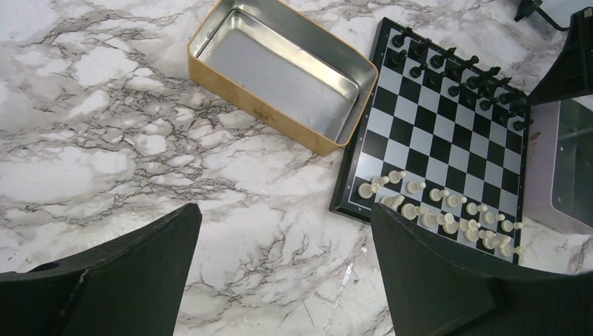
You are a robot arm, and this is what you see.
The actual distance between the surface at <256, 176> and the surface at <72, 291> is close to 11 in.
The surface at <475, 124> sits 17 in from the camera.
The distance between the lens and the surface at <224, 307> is 12 in.
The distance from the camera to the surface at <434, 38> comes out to 18 in.
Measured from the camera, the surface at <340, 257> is 14 in away.
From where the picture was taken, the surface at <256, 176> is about 13 in away.
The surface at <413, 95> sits 16 in from the camera.
